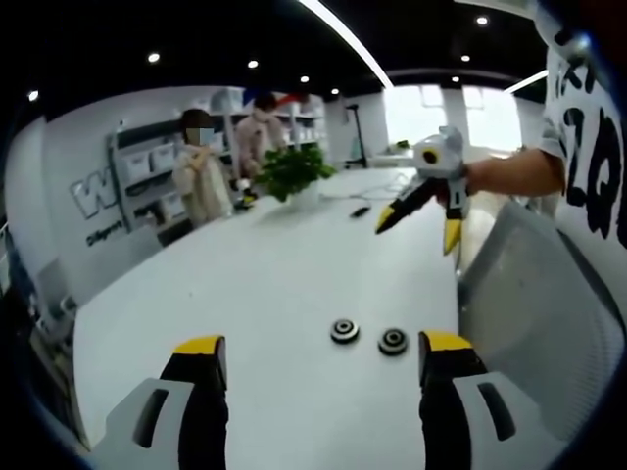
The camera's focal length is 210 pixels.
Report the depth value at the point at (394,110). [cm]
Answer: About 397 cm.
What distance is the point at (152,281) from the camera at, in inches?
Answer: 22 in.
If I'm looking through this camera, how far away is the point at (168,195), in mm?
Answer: Approximately 1825 mm.
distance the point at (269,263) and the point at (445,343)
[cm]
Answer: It comes to 51 cm.
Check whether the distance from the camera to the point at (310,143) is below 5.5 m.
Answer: Yes
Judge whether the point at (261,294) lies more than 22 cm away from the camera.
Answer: Yes
